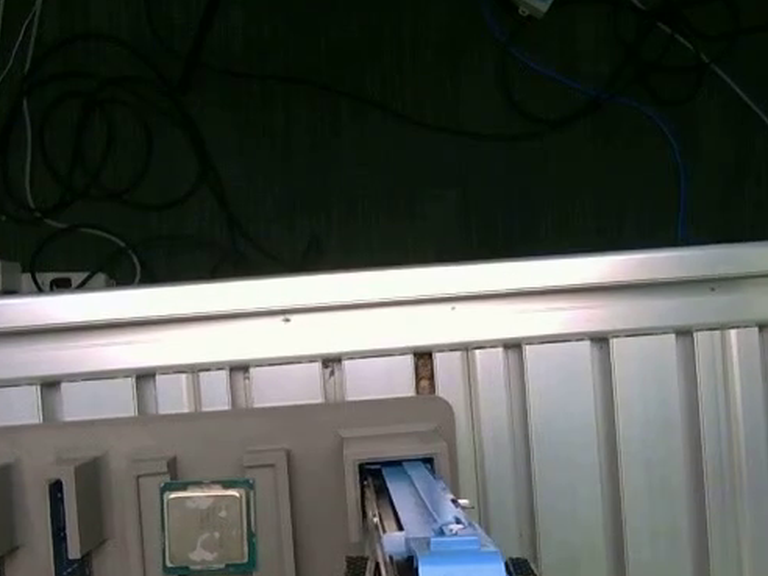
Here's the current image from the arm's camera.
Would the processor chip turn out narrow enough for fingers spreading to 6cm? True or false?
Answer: True
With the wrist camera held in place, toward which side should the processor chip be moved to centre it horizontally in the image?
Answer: Right
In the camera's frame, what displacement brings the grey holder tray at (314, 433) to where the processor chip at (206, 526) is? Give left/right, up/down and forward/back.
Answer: Left by 4.0cm; down by 3.5cm; back by 1.4cm
